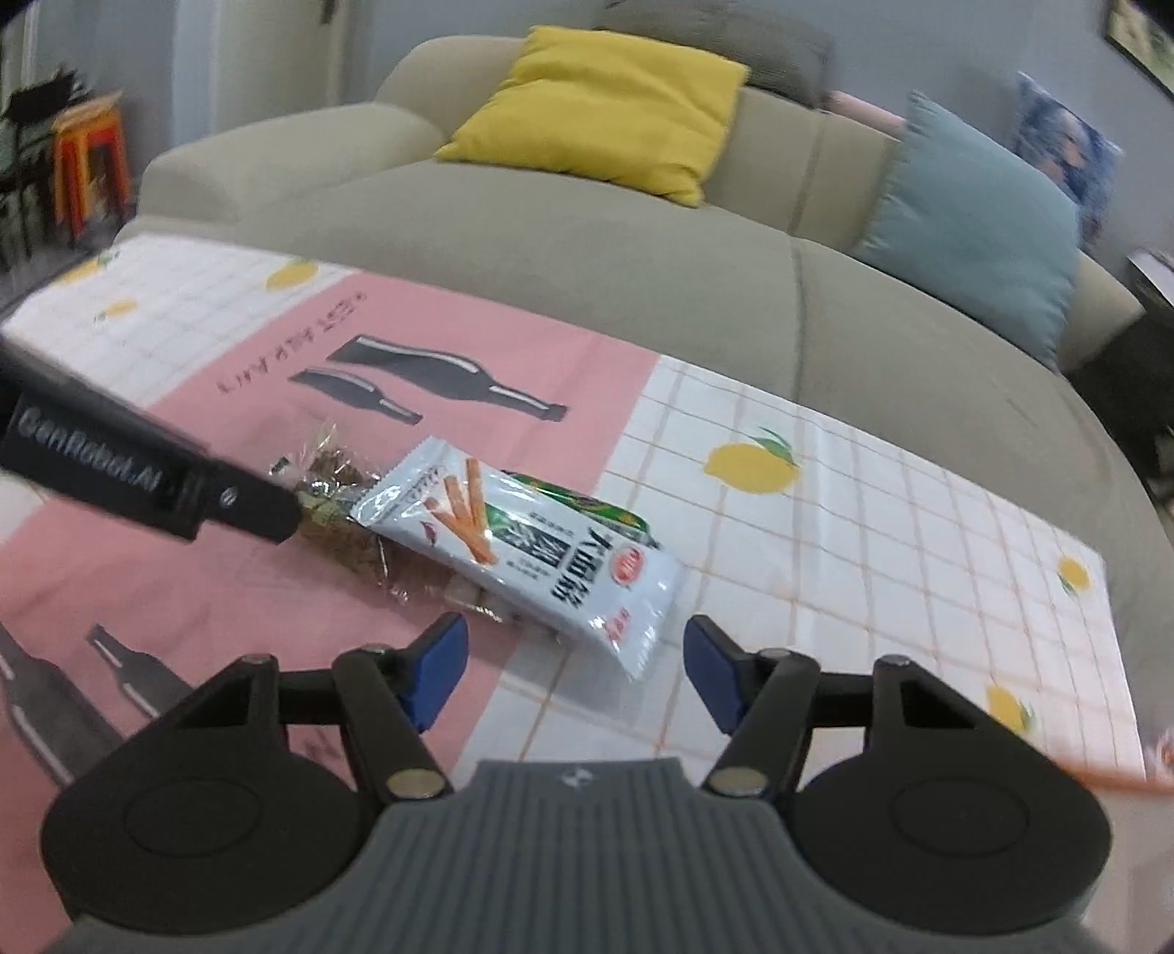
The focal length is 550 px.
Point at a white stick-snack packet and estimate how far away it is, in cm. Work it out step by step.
Pixel: (585, 581)
Edges: (391, 470), (663, 622)
Apparent span = sqrt((663 - 391)**2 + (622 - 470)**2) = 312 px
True span ~ 13.8 cm
Depth = focal length * true span / apparent span = 550 * 13.8 / 312 = 24.3 cm
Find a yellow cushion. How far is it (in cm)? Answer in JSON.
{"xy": [613, 107], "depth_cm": 74.9}
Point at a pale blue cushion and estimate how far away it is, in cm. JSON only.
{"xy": [972, 227], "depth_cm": 70.1}
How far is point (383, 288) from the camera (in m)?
0.440
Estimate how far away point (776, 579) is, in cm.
27.9
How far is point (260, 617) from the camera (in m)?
0.209
